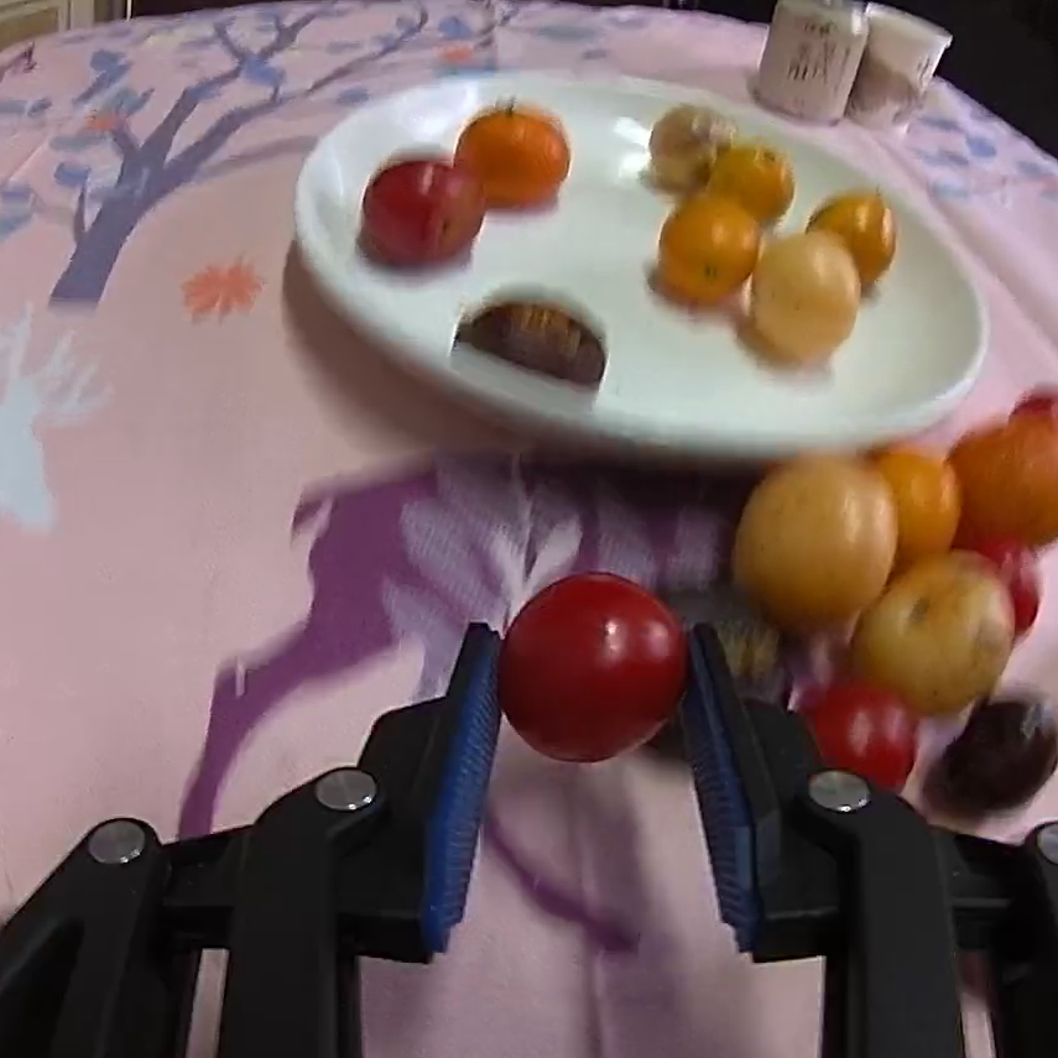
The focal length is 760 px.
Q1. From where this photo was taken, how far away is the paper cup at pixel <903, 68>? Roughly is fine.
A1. 45 cm.

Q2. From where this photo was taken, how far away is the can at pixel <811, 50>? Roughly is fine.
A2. 43 cm.

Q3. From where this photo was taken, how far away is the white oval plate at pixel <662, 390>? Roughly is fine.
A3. 23 cm.

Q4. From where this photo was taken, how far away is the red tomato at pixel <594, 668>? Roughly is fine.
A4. 11 cm.

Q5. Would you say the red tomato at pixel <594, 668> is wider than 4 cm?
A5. No.

